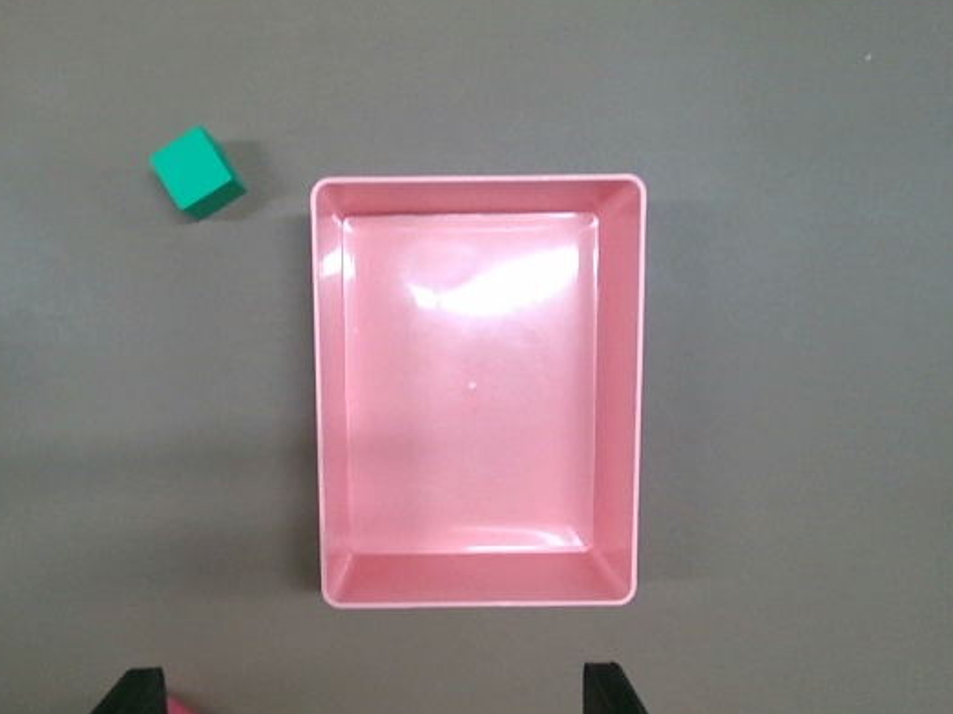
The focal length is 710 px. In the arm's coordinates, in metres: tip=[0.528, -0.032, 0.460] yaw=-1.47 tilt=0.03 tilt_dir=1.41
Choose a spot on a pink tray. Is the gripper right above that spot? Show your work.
Pink tray: pixel (479, 192)
Going straight down, the gripper lands at: (422, 428)
Error right in the picture ≈ 0.047 m
Error up in the picture ≈ 0.190 m
Picture right, in the arm's axes = (cos(yaw), sin(yaw)) = (cos(-1.47), sin(-1.47)) = (0.101, -0.995)
Picture up, in the arm's axes = (-sin(yaw), cos(yaw)) = (0.995, 0.101)
Move = error right · picture right + error up · picture up = 0.047 · (0.101, -0.995) + 0.190 · (0.995, 0.101) = (0.194, -0.028) m
Goal = tip + move = (0.528, -0.032) + (0.194, -0.028) = (0.722, -0.060) m
Length of the move = √(0.194² + (-0.028)²) = 0.196 m
Lined up (within 0.02 m)? 0.196 ≥ 0.02, so no
